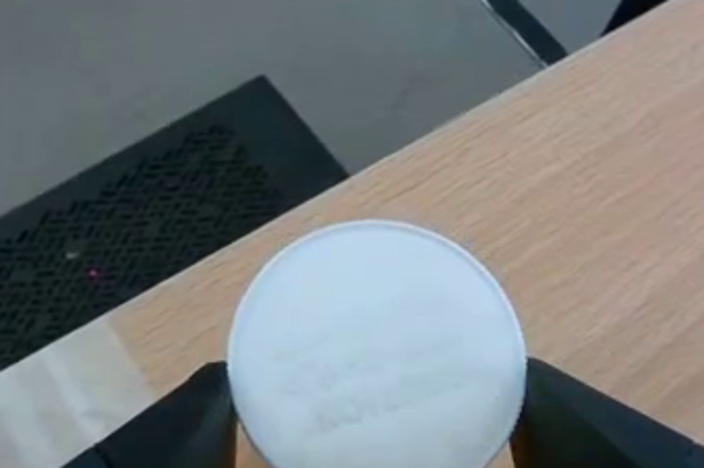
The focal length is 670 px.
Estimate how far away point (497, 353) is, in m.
0.100
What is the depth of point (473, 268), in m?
0.105
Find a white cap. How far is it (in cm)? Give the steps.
Position in the image: (375, 346)
Edge pixels: (228, 364), (524, 364)
Apparent size = 524 - 228 = 296 px
Physical size ≈ 4.4 cm
Distance from the camera = focal length * physical size / apparent size = 670 * 4.4 / 296 = 10.0 cm
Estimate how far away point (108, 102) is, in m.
1.363
